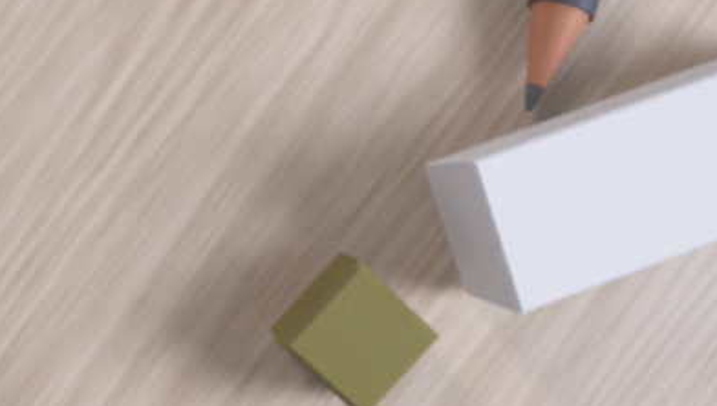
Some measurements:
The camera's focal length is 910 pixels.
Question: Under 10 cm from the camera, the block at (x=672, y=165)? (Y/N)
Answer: N

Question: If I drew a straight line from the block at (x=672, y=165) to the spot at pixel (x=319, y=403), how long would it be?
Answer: 8.9 cm

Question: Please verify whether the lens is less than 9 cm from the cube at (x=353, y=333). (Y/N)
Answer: N

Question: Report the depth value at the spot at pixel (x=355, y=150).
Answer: 20.5 cm

